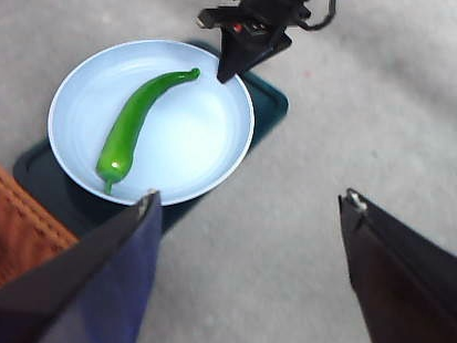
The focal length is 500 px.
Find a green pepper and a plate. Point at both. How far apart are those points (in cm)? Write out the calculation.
Green pepper: at (115, 160), depth ≈ 47.4 cm
Plate: at (196, 132), depth ≈ 54.4 cm
Offset across the image ≈ 7.2 cm
Depth offset = 54.4 − 47.4 = 7.0 cm
Straight-line distance = √(offset across the image² + depth offset²) = √(7.2² + 7.0²) = 10.0 cm
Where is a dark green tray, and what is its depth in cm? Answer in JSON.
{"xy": [81, 210], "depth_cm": 47.5}
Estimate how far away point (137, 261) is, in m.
0.11
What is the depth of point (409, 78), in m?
0.64
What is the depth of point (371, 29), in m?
0.69
